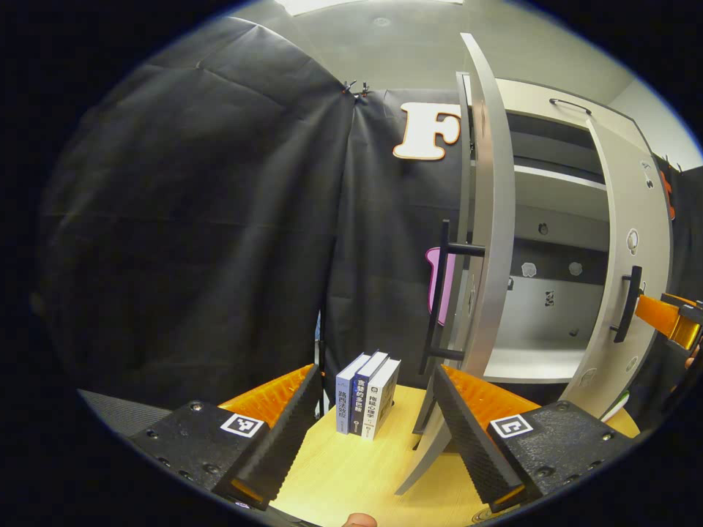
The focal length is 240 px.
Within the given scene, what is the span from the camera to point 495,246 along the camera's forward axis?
0.414 ft

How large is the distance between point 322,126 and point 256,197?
0.38 meters

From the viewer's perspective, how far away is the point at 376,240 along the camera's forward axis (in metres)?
0.76

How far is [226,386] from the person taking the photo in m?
0.45

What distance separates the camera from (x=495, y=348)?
17.97 inches

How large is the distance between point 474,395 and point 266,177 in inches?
23.24

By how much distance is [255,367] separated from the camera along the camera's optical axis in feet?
1.73

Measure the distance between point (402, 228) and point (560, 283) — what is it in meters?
0.54

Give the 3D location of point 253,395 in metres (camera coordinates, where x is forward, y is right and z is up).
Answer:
(0.094, -0.052, -0.075)

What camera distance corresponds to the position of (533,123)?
296mm

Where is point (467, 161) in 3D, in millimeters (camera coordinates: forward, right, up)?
(333, 194, 204)

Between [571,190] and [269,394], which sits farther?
[571,190]

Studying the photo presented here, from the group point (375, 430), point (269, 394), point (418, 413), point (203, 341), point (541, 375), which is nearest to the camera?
point (269, 394)

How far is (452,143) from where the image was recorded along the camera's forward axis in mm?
631

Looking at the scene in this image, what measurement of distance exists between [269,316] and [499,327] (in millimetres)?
633

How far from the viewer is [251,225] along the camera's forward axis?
49.9cm

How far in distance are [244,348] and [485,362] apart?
535 millimetres

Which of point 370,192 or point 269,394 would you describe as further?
point 370,192

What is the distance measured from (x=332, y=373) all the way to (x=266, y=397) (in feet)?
2.68

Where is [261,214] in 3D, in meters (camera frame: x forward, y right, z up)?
(0.517, -0.214, 0.130)

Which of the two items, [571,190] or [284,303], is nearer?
[571,190]

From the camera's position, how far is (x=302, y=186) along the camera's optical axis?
61.4 centimetres

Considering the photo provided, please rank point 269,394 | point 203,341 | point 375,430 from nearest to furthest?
point 269,394
point 203,341
point 375,430
